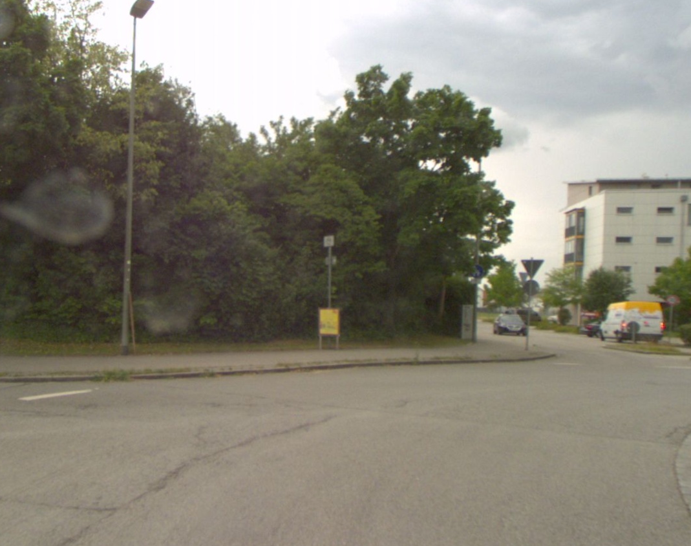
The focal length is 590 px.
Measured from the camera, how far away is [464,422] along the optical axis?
8443mm

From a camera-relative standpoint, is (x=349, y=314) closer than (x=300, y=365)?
No

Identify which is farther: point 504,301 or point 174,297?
point 504,301

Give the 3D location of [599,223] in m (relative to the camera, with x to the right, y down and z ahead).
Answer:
(23.65, -4.64, 64.55)

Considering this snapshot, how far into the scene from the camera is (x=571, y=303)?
64.8 meters

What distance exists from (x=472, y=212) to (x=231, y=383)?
12.5 meters

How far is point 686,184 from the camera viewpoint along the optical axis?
65.2m

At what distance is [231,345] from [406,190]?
728cm

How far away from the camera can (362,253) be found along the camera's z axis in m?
20.2

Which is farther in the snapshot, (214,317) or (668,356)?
(668,356)

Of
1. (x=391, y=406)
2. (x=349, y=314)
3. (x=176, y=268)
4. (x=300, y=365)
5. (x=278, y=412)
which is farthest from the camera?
(x=349, y=314)

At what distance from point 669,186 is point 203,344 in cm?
6029

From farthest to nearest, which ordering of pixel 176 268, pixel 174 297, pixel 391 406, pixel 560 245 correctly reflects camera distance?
1. pixel 560 245
2. pixel 176 268
3. pixel 174 297
4. pixel 391 406

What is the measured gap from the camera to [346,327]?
20777 mm

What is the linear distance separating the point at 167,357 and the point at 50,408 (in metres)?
6.21

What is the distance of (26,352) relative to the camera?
13.0 m

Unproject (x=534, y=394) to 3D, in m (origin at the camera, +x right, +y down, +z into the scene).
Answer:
(3.30, 2.26, 11.72)

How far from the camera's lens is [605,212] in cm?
6366

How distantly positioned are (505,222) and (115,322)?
18850 mm

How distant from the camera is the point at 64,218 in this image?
16.7m

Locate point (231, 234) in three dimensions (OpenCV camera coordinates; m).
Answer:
(-3.62, -1.19, 17.80)

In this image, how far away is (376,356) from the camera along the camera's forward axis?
680 inches

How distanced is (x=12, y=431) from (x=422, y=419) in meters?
5.42
